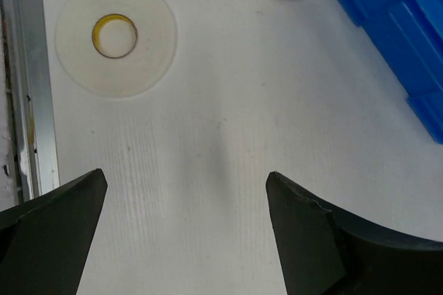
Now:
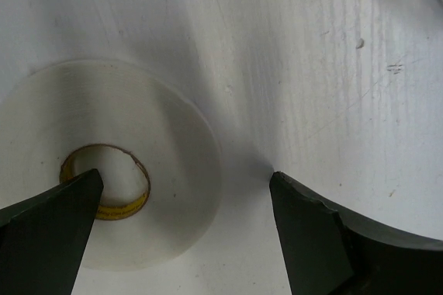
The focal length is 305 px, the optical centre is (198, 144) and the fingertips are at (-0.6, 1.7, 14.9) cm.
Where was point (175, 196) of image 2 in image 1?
[147, 49]
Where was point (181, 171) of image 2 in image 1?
[154, 35]
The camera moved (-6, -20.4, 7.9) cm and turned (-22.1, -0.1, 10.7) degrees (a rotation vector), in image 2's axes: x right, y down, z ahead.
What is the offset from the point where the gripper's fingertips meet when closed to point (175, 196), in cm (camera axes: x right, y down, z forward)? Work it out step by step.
Same point in image 1: (147, 49)
Lens distortion: small
Without the rotation = (147, 49) rotated by (22.1, 0.1, -10.7) degrees = (103, -90)
Shift in y = -90 - 196 = -286 px
Pixels from centre = -90 - 144 = -234 px
Depth = (focal length × move down - pixels from centre × move ahead) / shift = (305 × (-20.4) - (-234) × 7.9) / (-286) = (-6222 - (-1848.6)) / (-286) = -4373.4 / (-286) = 15.3 cm
Right of the camera = (x - centre x) × depth / focal length = (175 - 198) × 15.3 / 305 = -1.2 cm
Down from the camera = (y - centre y) × depth / focal length = (196 - 144) × 15.3 / 305 = 2.6 cm
Offset = (right, down, depth) - fingertips = (-1.2, 2.6, 15.3) - (-0.6, 1.7, 14.9) = (-0.6, 0.9, 0.4) cm
Is that point where the fingertips would close? yes
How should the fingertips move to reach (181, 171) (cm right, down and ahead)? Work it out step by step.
Same point in image 1: (154, 35)
Lens distortion: small
Without the rotation = (154, 35) rotated by (22.1, 0.1, -10.7) degrees = (106, -113)
Shift in y = -113 - 171 = -284 px
Pixels from centre = -113 - 144 = -257 px
Depth = (focal length × move down - pixels from centre × move ahead) / shift = (305 × (-20.4) - (-257) × 7.9) / (-284) = (-6222 - (-2030.3)) / (-284) = -4191.7 / (-284) = 14.8 cm
Right of the camera = (x - centre x) × depth / focal length = (181 - 198) × 14.8 / 305 = -0.8 cm
Down from the camera = (y - centre y) × depth / focal length = (171 - 144) × 14.8 / 305 = 1.3 cm
Offset = (right, down, depth) - fingertips = (-0.8, 1.3, 14.8) - (-0.6, 1.7, 14.9) = (-0.2, -0.4, -0.1) cm
Is that point where the fingertips would close? yes
